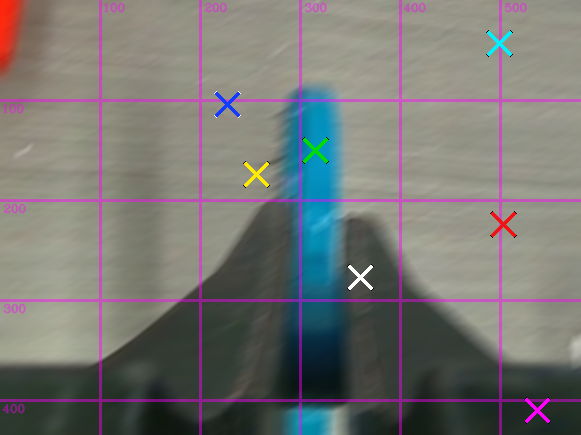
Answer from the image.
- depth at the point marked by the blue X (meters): 0.39
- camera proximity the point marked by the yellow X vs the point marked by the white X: point marked by the white X
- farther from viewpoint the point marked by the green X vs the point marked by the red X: point marked by the red X
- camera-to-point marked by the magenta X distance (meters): 0.03
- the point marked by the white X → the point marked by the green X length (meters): 0.03
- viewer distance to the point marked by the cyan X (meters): 0.43
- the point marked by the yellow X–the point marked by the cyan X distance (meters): 0.15
